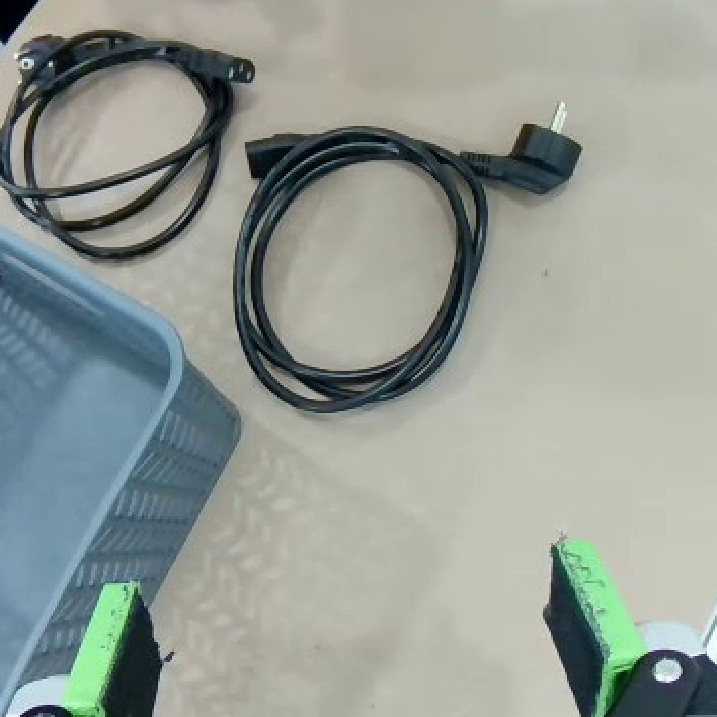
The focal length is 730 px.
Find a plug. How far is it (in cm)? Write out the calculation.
Position in the image: (541, 161)
Opposite edges: (517, 137), (545, 193)
Size in pixels = √((545 − 517)² + (193 − 137)²) = 63 px
Real size ≈ 3.5 cm
Distance from the camera = focal length × real size / size in pixels = 730 × 3.5 / 63 = 40.6 cm
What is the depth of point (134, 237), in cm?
43.7
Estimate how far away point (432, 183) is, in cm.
41.9
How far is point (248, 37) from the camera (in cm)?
46.3
